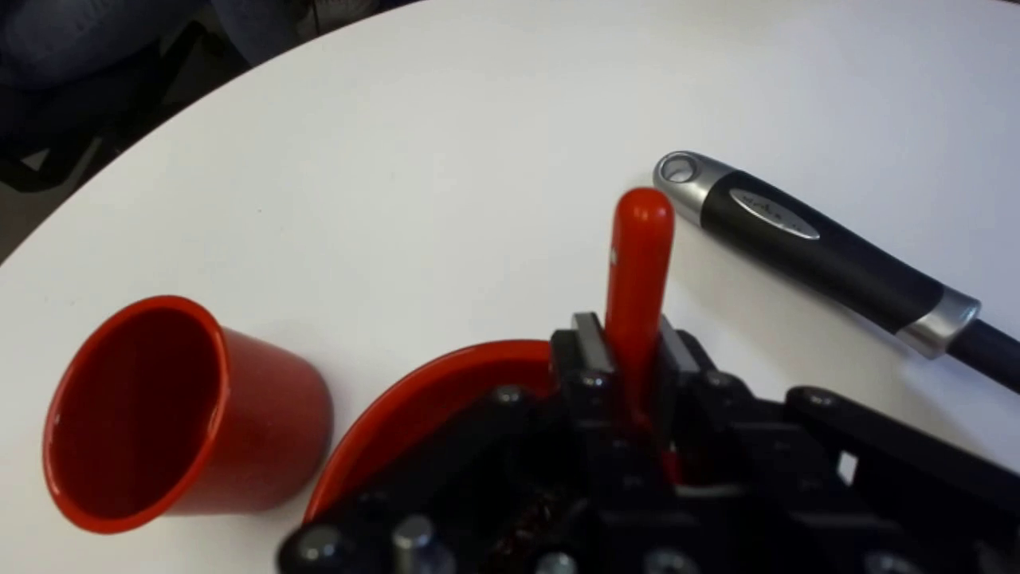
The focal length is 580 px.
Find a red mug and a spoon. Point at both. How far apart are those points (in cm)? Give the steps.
Red mug: pixel (271, 422), depth ~ 24.1 cm
Spoon: pixel (640, 254), depth ~ 13.7 cm
Offset in the image plane ~ 14.4 cm
Depth offset = 24.1 - 13.7 = 10.4 cm
Distance = sqrt(offset in the image plane**2 + depth offset**2) = sqrt(14.4**2 + 10.4**2) = 17.8 cm
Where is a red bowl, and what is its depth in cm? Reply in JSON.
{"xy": [430, 394], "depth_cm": 22.9}
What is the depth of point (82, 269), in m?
0.400
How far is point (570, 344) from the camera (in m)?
0.157
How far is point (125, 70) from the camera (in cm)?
113.9
